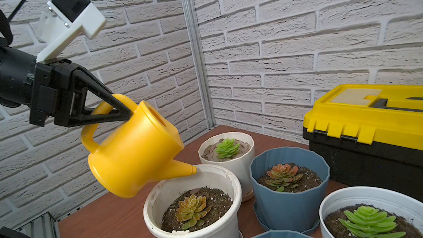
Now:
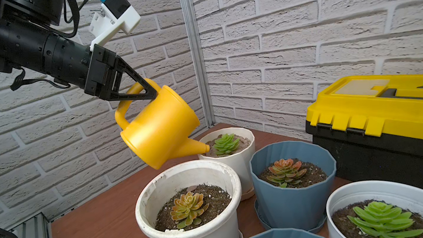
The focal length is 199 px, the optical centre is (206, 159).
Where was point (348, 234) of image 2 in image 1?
[338, 236]
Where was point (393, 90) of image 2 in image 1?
[385, 101]
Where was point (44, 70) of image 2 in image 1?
moved
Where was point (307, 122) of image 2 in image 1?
[304, 128]
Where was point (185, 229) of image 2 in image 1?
[190, 230]
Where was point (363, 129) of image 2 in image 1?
[356, 137]
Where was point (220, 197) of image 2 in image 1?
[221, 200]
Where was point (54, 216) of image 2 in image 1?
[60, 215]
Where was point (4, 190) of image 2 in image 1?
[13, 191]
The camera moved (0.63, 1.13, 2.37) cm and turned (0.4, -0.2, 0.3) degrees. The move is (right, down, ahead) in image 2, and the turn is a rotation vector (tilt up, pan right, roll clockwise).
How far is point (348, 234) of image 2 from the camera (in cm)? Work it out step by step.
Same point in image 1: (338, 236)
Lens distortion: small, but non-square pixels can throw off triangulation
Depth ≈ 24.8 cm
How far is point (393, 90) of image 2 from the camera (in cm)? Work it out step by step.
Same point in image 1: (385, 101)
Lens distortion: small, but non-square pixels can throw off triangulation
Depth ≈ 36.5 cm
